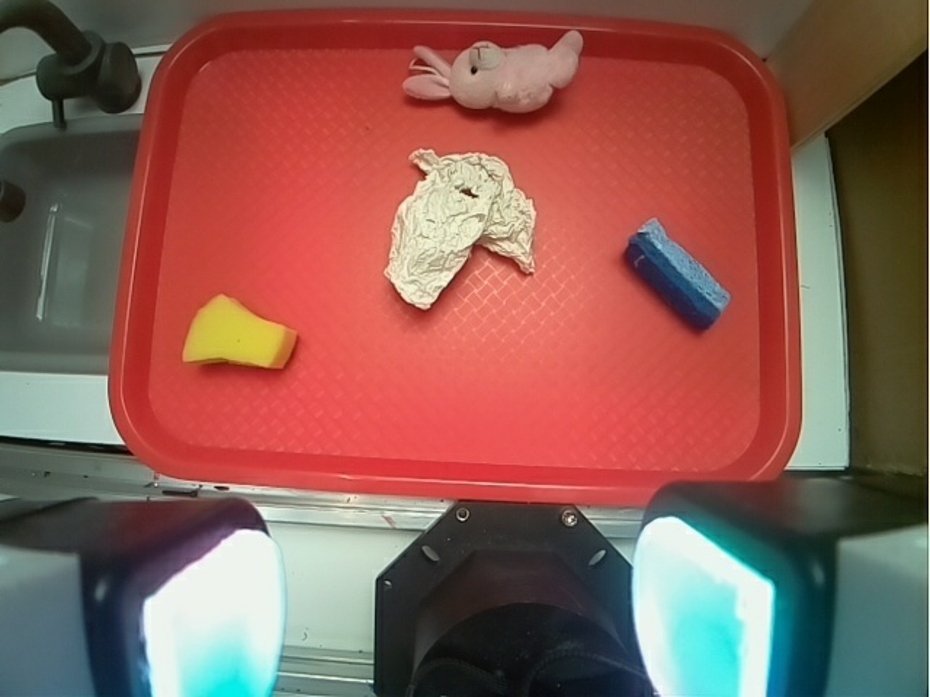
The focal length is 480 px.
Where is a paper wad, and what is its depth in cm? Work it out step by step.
Pixel: (458, 225)
Edges: (392, 227), (533, 235)
Size in pixels = √((533 - 392)² + (235 - 227)²) = 141 px
True size ≈ 8.8 cm
Distance = focal length · true size / size in pixels = 480 · 8.8 / 141 = 30.0 cm
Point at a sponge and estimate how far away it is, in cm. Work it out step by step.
Pixel: (237, 334)
Edges: (190, 327), (297, 336)
Size in pixels = √((297 - 190)² + (336 - 327)²) = 107 px
True size ≈ 6.6 cm
Distance = focal length · true size / size in pixels = 480 · 6.6 / 107 = 29.6 cm
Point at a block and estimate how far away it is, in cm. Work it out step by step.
Pixel: (676, 273)
Edges: (634, 234), (717, 319)
Size in pixels = √((717 - 634)² + (319 - 234)²) = 119 px
True size ≈ 7.3 cm
Distance = focal length · true size / size in pixels = 480 · 7.3 / 119 = 29.4 cm
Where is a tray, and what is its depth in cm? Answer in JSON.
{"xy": [770, 262], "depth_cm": 29.8}
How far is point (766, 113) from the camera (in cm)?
30.2
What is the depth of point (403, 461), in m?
0.299
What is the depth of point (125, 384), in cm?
29.3
